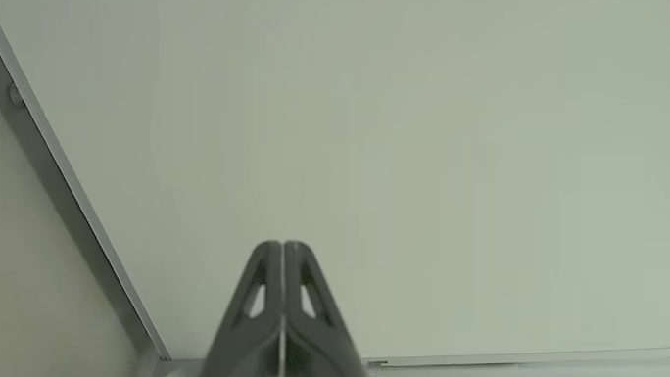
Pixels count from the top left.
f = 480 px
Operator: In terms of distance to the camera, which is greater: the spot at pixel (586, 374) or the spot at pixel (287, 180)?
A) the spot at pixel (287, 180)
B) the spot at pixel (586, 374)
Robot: B
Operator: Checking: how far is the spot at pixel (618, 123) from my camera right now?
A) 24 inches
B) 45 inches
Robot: A
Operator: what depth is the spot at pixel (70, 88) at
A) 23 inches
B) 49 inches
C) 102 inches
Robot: A
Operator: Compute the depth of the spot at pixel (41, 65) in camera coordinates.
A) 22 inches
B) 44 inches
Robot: A
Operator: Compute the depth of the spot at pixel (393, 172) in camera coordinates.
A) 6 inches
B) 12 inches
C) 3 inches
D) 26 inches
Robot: D
